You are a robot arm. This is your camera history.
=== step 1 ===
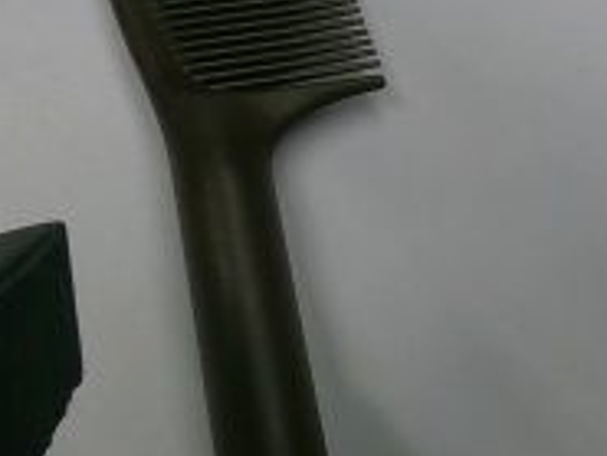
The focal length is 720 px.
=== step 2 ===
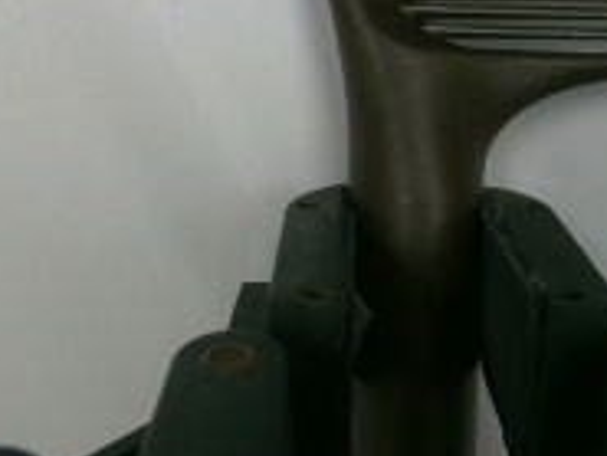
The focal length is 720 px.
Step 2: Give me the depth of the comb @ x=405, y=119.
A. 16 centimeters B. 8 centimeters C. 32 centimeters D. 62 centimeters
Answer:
B. 8 centimeters
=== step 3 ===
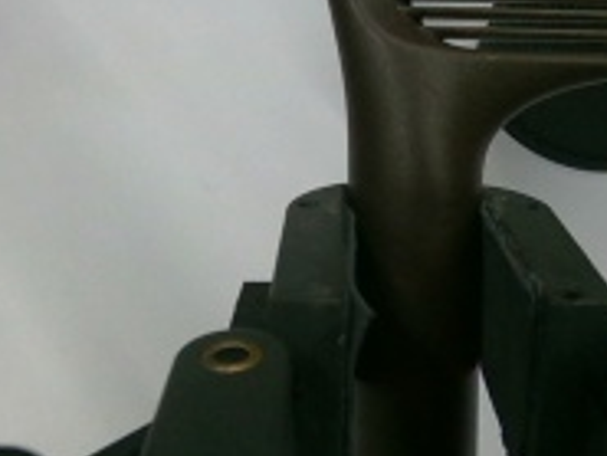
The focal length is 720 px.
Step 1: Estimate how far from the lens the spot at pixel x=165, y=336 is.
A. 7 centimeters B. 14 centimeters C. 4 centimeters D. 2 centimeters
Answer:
B. 14 centimeters
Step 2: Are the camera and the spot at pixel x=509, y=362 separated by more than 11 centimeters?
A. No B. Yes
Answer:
A. No
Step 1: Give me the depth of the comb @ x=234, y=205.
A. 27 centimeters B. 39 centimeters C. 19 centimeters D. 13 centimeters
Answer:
D. 13 centimeters
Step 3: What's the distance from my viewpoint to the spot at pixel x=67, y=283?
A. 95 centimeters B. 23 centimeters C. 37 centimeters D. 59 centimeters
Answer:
B. 23 centimeters
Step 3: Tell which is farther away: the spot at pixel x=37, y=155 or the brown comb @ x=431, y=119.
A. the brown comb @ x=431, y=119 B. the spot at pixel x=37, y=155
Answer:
B. the spot at pixel x=37, y=155
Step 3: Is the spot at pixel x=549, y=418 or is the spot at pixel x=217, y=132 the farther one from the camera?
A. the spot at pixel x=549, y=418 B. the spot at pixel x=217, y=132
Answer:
B. the spot at pixel x=217, y=132
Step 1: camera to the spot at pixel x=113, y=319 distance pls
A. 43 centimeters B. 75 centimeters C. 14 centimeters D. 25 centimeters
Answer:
C. 14 centimeters
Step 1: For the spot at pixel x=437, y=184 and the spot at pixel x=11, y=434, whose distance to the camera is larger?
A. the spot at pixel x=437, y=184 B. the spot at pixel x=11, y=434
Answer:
A. the spot at pixel x=437, y=184
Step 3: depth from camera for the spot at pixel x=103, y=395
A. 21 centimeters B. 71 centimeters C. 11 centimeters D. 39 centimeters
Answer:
A. 21 centimeters
